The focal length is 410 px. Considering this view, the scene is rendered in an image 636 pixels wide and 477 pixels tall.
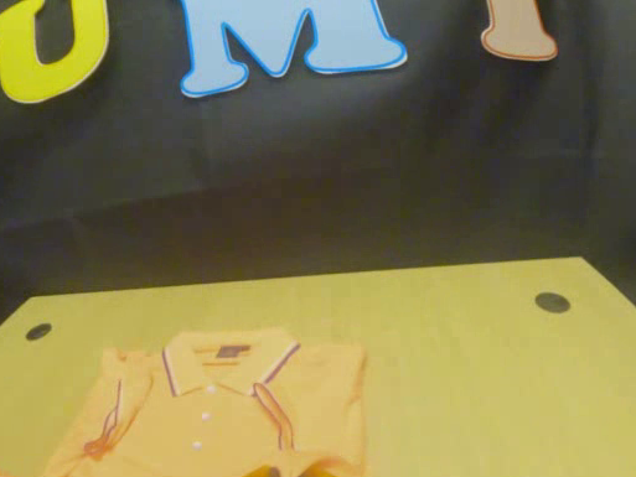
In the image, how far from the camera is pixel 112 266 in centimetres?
66.3

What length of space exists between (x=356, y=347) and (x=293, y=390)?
0.10 meters

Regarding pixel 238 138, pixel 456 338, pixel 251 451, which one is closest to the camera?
pixel 251 451

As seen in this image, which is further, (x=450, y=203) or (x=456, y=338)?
(x=450, y=203)

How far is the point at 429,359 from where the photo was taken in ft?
1.35

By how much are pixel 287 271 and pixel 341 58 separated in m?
0.40

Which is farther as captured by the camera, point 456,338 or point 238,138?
point 238,138

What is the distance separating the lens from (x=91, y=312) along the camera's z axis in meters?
0.59

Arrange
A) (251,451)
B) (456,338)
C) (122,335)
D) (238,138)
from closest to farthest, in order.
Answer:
(251,451) → (456,338) → (122,335) → (238,138)

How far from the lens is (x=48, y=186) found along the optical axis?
61.6cm

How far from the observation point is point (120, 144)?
59.6 centimetres

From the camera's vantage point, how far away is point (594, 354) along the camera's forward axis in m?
0.37

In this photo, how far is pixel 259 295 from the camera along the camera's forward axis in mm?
596

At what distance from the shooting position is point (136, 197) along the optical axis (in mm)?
622

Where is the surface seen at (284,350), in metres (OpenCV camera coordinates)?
(-0.039, 0.150, 0.455)

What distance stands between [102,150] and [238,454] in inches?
22.80

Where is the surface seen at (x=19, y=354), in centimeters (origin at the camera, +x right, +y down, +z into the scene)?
(-47.1, 19.0, 47.1)

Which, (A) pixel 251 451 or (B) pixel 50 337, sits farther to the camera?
(B) pixel 50 337

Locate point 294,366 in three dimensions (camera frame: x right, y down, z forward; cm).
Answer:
(-2.5, 16.3, 42.7)

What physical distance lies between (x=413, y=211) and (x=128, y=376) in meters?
0.50

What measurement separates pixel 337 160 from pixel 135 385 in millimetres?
456

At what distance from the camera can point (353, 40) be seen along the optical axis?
0.54 meters

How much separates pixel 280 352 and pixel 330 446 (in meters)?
0.17
